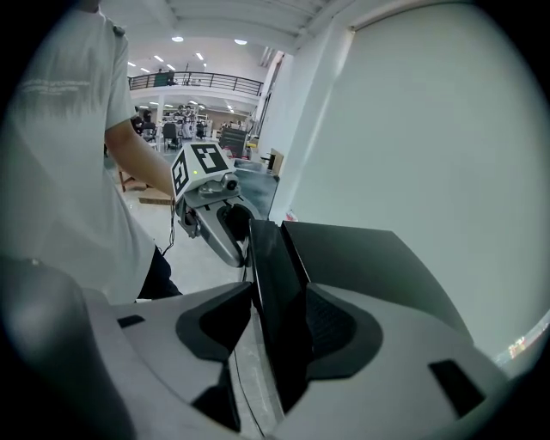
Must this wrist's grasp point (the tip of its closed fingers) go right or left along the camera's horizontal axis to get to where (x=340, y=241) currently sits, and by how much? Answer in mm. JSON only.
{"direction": "right", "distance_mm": 101}

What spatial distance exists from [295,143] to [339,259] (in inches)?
47.12

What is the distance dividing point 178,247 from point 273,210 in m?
1.137

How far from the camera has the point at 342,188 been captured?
794 millimetres

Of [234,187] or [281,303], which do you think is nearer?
[281,303]

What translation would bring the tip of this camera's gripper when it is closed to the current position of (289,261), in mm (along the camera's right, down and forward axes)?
(18, -11, 21)

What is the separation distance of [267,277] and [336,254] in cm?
9.6

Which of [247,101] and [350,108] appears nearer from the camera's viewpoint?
[350,108]

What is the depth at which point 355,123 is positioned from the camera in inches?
25.64

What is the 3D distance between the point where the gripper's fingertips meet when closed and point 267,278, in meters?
0.007

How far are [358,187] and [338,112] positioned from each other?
0.660 m

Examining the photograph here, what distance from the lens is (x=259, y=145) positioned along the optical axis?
2.845 m

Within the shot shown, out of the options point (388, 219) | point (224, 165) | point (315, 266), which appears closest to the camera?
point (315, 266)

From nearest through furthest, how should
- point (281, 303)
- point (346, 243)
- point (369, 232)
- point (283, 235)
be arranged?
point (281, 303)
point (283, 235)
point (346, 243)
point (369, 232)

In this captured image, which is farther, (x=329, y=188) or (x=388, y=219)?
(x=329, y=188)

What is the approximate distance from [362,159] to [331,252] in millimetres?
749

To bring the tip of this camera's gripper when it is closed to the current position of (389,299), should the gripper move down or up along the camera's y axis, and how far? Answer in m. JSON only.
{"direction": "down", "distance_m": 0.049}

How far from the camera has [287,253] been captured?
0.135m

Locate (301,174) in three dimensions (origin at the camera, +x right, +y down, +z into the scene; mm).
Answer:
(233, -464, 1284)

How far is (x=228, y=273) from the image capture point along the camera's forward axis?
1.144 metres

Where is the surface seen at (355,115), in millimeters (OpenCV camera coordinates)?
(506, -690, 643)

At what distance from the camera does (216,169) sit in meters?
0.195

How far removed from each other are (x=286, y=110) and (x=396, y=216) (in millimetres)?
1597

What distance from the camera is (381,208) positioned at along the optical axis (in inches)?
21.35

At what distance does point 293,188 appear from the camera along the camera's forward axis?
1.372 metres

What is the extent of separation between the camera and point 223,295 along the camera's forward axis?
0.264ft

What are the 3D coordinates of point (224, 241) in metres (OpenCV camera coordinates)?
(-0.073, 0.030, 0.166)
